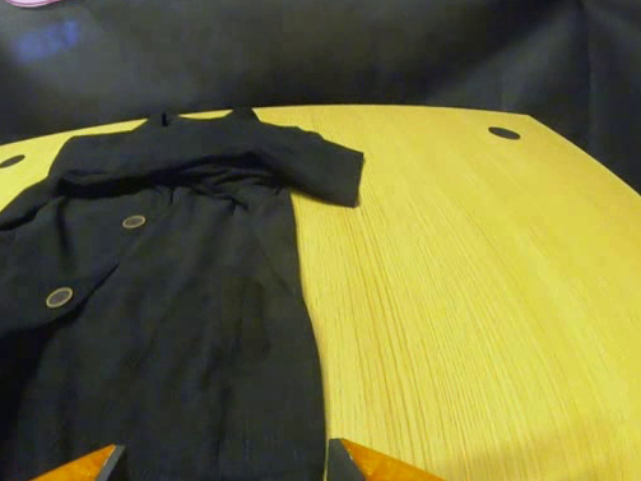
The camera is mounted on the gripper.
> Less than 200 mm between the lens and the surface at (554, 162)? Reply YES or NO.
NO
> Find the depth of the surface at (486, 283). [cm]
29.8 cm, roughly.
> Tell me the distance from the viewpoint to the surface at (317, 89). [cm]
Close to 83.9 cm.
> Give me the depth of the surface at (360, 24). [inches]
Around 30.1 in.
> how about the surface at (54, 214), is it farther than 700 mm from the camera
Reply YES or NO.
NO
